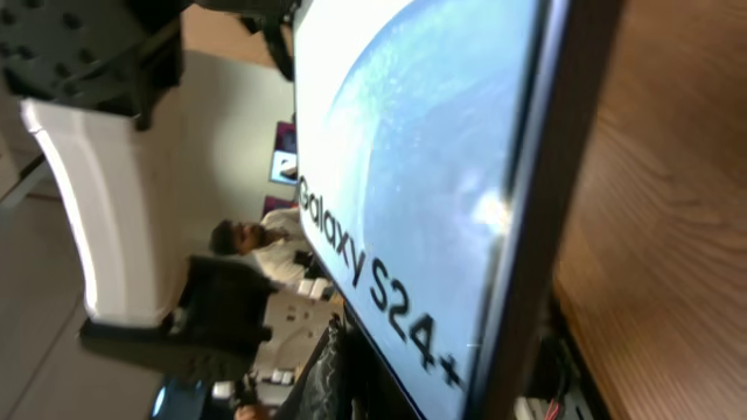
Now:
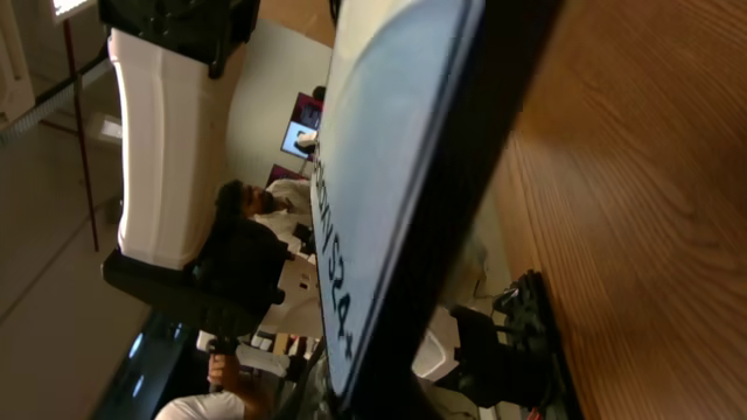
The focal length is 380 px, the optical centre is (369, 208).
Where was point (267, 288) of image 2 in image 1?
[254, 327]
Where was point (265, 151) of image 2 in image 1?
[255, 184]
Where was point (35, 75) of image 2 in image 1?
[16, 151]
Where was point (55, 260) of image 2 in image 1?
[63, 331]
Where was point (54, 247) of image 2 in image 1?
[60, 318]
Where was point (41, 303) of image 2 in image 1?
[55, 377]
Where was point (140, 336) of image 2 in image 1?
[161, 393]
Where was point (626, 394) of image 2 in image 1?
[640, 368]
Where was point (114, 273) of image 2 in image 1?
[92, 340]
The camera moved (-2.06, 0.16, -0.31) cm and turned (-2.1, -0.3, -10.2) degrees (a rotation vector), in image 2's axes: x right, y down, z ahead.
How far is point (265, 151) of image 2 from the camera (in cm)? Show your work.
In image 1: (255, 184)
Lens distortion: small
With the camera's turn undone = (255, 184) rotated by (2.1, 0.3, 10.2) degrees = (264, 150)
Shift in x = 264 - 265 = -1 px, too small to triangulate
Estimated depth ≈ 365.5 cm
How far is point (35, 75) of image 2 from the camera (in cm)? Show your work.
In image 1: (16, 151)
Lens distortion: small
With the camera's turn undone = (16, 151) rotated by (2.1, 0.3, 10.2) degrees = (33, 75)
Shift in x = 33 - 35 = -2 px, too small to triangulate
Estimated depth ≈ 281.3 cm
